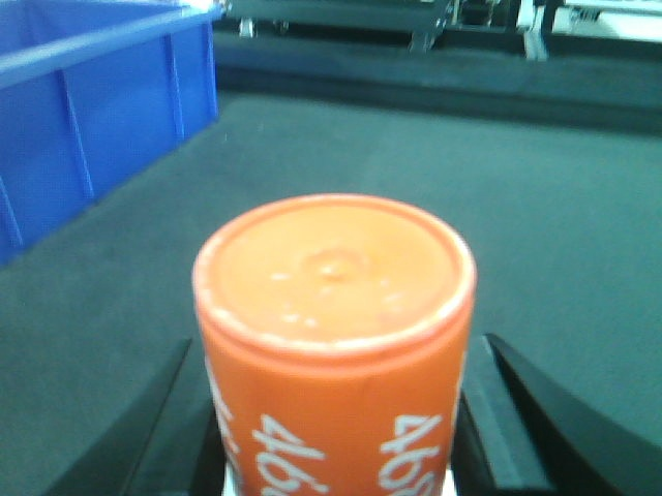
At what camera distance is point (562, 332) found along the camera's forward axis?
0.409 metres

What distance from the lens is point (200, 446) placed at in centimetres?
7.8

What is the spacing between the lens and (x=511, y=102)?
85.5 cm

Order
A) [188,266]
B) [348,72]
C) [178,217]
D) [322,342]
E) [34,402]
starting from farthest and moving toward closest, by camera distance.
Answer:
[348,72], [178,217], [188,266], [34,402], [322,342]

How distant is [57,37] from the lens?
0.817 metres

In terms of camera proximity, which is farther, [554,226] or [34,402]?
[554,226]

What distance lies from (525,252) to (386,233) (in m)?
0.457

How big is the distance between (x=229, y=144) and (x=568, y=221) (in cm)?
45.5

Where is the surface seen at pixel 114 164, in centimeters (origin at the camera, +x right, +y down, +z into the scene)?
(-24.8, -7.6, 59.3)

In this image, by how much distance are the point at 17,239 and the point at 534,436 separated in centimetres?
50.1

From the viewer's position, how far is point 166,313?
415 millimetres

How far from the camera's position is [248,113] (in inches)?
34.07

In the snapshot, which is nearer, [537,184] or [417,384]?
[417,384]

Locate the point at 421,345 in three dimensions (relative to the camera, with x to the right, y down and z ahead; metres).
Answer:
(0.012, 0.015, 0.069)

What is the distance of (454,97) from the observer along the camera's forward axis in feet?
2.872

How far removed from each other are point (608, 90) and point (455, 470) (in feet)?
2.850

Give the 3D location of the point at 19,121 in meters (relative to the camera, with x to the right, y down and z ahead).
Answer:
(-0.270, -0.095, 0.450)

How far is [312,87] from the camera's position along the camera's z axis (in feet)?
3.080

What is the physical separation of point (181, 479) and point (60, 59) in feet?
1.650

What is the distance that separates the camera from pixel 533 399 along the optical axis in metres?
0.081

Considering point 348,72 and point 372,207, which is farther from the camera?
point 348,72

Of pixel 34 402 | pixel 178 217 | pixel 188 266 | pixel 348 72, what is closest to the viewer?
pixel 34 402

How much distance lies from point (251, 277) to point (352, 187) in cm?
54.2
